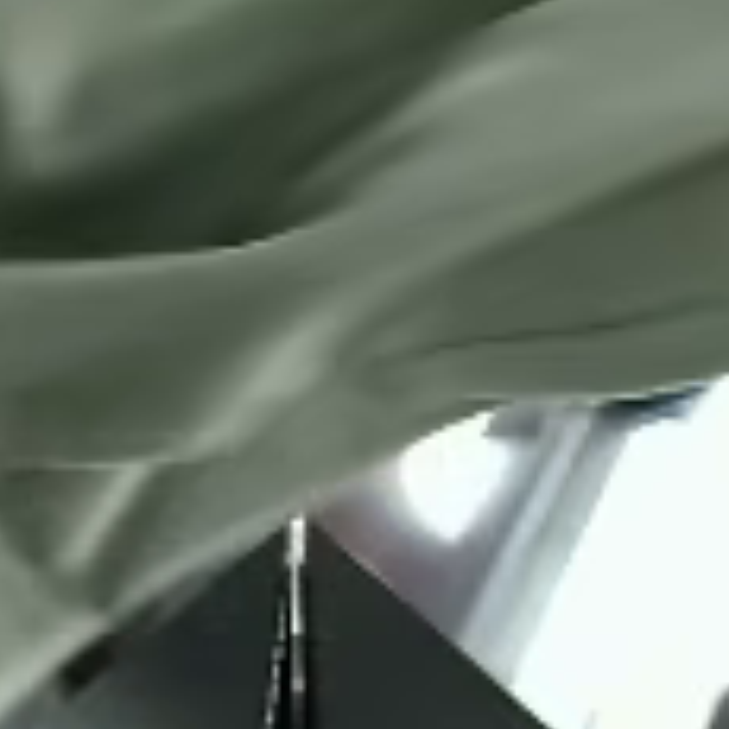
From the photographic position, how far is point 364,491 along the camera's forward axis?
0.56 metres

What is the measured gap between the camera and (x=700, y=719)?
2.314 ft

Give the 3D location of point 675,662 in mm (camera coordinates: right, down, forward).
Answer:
(145, 139, 721)

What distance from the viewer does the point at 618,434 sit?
2.298 feet

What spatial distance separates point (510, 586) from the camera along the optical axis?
0.63 meters

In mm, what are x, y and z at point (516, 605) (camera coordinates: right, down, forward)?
(62, 99, 630)

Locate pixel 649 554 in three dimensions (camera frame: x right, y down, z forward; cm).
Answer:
(13.1, 8.8, 71.2)

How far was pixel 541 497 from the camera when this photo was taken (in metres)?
0.65

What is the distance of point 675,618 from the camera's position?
0.73m

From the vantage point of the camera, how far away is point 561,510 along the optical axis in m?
0.66

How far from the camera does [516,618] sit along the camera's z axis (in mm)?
630

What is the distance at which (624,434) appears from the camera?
70.4 centimetres
